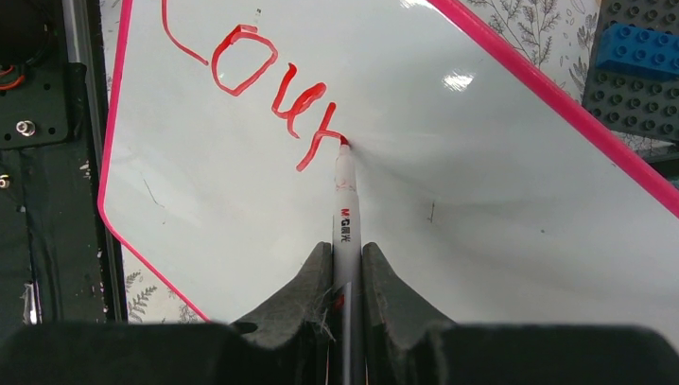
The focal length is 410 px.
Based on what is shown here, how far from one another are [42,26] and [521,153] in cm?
41.1

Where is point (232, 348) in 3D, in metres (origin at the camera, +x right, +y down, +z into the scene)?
(-0.010, 0.014, 0.037)

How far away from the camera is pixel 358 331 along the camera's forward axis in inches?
4.19

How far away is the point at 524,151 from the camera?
0.146 meters

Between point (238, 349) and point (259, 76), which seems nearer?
point (238, 349)

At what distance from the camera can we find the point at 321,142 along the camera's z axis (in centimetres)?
19.1

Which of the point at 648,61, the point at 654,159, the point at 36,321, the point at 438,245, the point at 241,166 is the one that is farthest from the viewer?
the point at 36,321

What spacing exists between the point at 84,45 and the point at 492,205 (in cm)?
39.5

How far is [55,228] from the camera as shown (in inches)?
14.62

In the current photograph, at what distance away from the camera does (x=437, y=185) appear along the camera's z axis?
171 mm

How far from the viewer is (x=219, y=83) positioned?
204 millimetres

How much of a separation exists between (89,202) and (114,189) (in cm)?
9.2

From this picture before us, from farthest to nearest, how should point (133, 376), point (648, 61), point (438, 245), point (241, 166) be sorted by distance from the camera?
1. point (648, 61)
2. point (241, 166)
3. point (438, 245)
4. point (133, 376)

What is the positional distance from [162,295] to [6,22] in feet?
0.821

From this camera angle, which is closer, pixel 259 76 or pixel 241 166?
pixel 259 76

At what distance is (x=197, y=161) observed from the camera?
0.796 ft

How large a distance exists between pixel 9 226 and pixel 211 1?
0.326 m

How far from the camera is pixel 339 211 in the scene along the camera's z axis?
15.0cm

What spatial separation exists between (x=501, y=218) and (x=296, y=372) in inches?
5.15

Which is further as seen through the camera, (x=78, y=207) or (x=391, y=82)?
(x=78, y=207)

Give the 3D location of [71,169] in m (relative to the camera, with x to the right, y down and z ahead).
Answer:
(-0.243, -0.020, 0.374)

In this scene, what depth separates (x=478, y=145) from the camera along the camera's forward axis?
153mm

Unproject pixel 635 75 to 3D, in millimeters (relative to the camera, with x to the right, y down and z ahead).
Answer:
(258, -103, 349)
